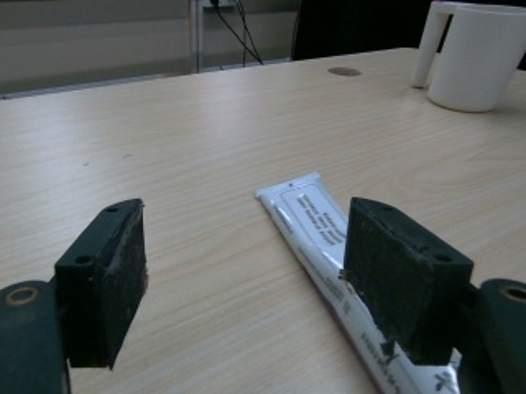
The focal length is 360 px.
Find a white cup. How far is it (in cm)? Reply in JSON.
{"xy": [490, 33], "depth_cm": 34.1}
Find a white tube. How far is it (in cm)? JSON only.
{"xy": [309, 217], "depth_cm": 20.0}
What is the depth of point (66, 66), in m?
1.439
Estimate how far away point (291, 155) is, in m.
0.300
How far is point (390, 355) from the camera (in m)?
0.117
